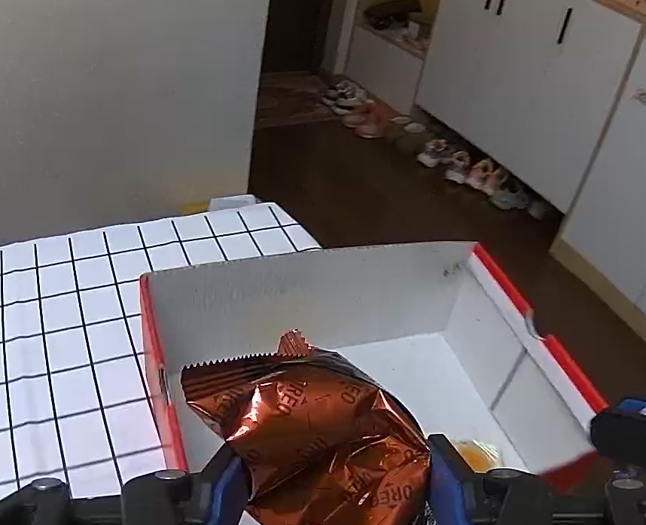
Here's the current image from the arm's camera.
- Does the spot at pixel (70, 408) fall at a range of less than 1.9 ft from the camera? True or false?
- true
- Could you check which is nearer to the camera, the spot at pixel (410, 175) or the spot at pixel (528, 162)?
- the spot at pixel (528, 162)
- How far into the scene is the spot at pixel (608, 154), counting from the camera?
- roughly 5.8 ft
